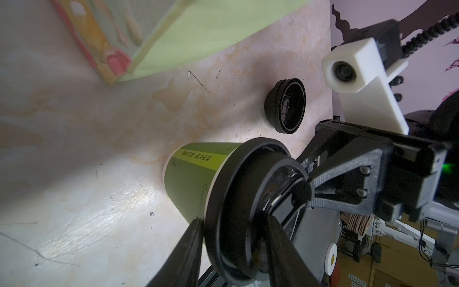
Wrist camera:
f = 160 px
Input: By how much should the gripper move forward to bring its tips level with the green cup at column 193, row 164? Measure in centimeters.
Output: 4 cm
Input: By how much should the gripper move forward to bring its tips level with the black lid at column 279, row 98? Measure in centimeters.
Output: 19 cm
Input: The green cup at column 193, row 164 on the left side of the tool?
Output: Yes
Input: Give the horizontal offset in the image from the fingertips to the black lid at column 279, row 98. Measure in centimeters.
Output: Right: 8 cm
